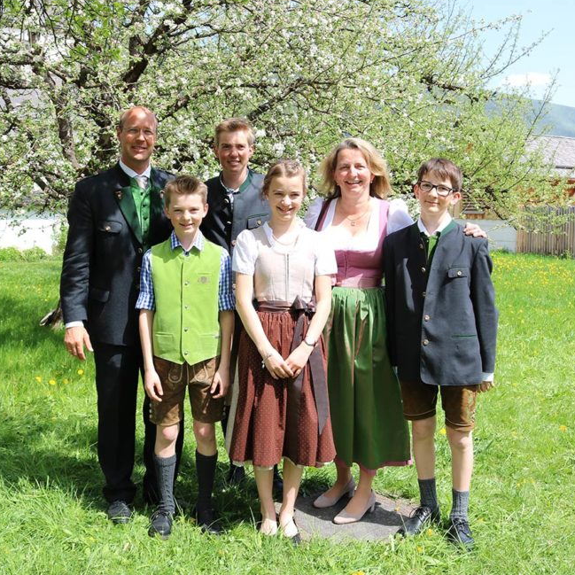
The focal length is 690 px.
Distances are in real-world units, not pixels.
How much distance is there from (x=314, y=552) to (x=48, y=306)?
24.5 feet

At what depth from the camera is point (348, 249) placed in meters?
3.57

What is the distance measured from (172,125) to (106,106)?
2.07 ft

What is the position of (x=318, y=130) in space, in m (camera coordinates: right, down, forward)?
(0.32, -1.61, 7.03)

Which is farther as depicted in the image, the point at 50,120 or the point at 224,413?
the point at 50,120

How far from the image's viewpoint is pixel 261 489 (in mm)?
3443

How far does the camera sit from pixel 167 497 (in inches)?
138

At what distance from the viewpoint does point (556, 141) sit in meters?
32.6

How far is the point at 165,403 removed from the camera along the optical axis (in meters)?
3.40

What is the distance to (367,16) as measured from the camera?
751 cm

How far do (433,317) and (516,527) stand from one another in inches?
49.9

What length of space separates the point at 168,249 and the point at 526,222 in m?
13.3

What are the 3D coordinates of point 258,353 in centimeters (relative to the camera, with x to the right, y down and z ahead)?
(-14, 32, 331)

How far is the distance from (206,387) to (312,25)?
4515mm

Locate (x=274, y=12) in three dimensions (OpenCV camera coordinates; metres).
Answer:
(-0.12, -2.58, 6.42)

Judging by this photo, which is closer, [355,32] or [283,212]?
[283,212]

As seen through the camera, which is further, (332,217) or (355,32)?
(355,32)

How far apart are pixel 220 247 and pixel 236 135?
0.58 m

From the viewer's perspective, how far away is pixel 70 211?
350cm

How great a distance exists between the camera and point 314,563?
320 cm

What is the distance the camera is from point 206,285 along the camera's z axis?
11.0 ft
